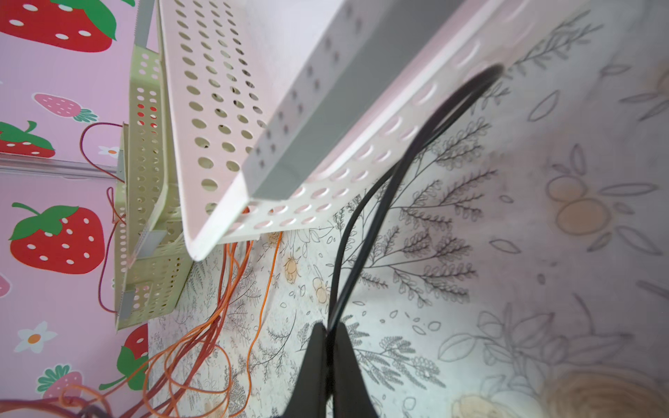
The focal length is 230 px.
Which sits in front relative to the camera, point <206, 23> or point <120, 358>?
point <206, 23>
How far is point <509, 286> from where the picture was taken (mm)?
93 mm
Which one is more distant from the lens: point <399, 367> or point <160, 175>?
point <160, 175>
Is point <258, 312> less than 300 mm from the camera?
yep
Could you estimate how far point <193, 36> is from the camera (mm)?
192 mm
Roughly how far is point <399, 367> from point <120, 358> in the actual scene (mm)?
851 mm
